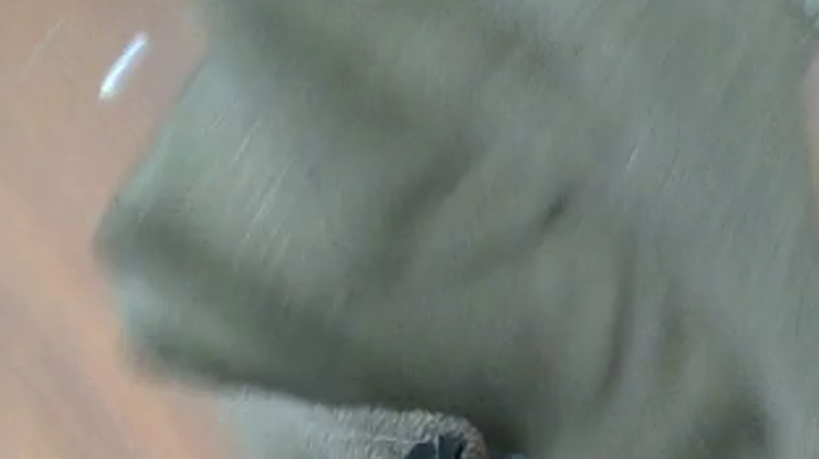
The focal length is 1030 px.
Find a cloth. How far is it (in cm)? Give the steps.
Position in the image: (479, 166)
Edges: (141, 167), (810, 175)
Apparent size = √((810 − 141)² + (175 − 167)²) = 669 px
Physical size ≈ 14.0 cm
Depth = focal length × physical size ÷ apparent size = 1030 × 14.0 ÷ 669 = 21.6 cm
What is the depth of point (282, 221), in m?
0.214
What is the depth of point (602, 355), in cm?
21.4
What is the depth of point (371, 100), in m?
0.209
